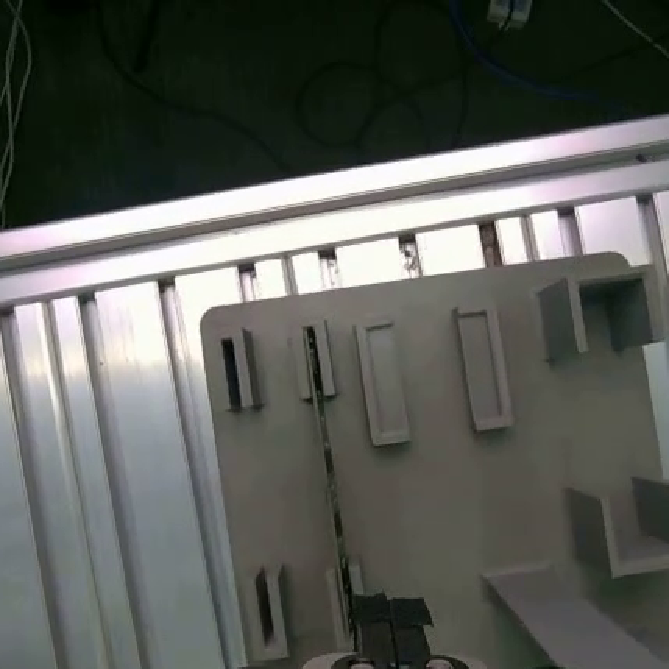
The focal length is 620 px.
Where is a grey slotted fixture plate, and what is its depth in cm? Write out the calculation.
Position in the image: (490, 401)
Edge pixels: (228, 522), (658, 463)
Span in pixels = √((658 - 228)² + (522 - 463)²) = 434 px
Actual span ≈ 20.5 cm
Distance from the camera = focal length × actual span / span in pixels = 620 × 20.5 / 434 = 29.3 cm
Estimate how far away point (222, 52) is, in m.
1.141
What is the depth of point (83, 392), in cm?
30.0
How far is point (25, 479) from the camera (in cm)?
29.8
